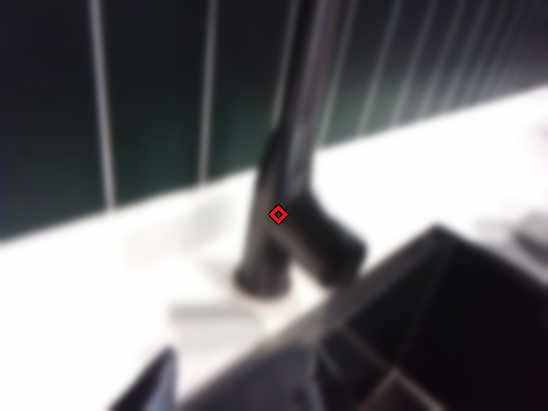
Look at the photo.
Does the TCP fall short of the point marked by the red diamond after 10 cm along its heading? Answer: Yes
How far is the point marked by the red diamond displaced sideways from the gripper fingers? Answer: Right by 0.6 cm
